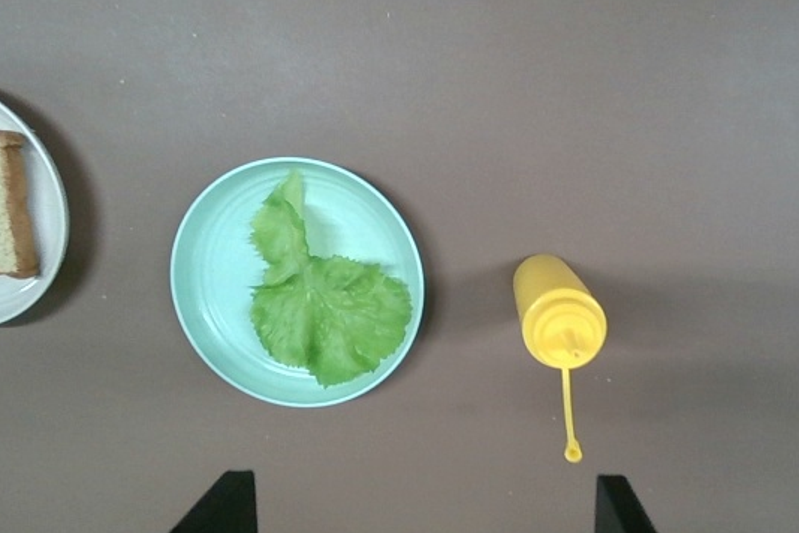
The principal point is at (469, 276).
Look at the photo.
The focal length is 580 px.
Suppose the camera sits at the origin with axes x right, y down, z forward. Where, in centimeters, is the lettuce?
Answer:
(-10.9, 3.1, 45.9)
